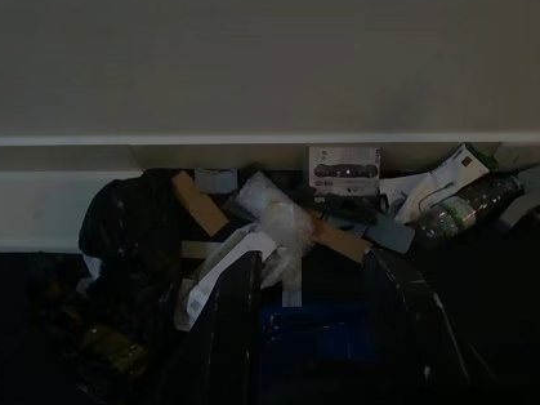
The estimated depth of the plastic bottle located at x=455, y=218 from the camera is 31.2 in.
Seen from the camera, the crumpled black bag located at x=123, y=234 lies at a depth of 30.8 in.
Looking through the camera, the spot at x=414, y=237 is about 32.3 in away.
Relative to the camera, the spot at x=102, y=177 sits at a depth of 36.4 in.
